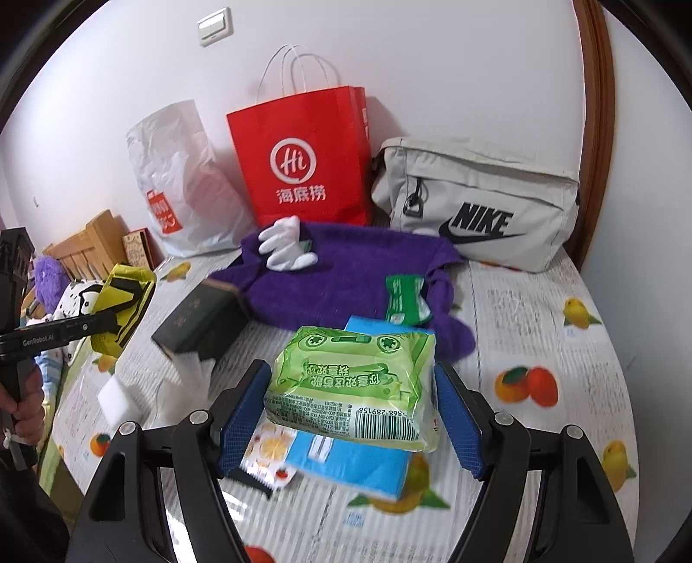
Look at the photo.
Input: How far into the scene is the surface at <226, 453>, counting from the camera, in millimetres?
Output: 64mm, roughly.
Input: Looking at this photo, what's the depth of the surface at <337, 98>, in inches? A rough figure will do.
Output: Roughly 13in.
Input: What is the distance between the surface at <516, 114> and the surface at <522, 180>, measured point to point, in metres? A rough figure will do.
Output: It comes to 0.20m.
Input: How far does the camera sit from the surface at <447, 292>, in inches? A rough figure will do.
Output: About 12in from the camera.
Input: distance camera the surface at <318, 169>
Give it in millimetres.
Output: It's 412mm away.
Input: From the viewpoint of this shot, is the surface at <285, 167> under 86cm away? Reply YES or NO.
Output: YES
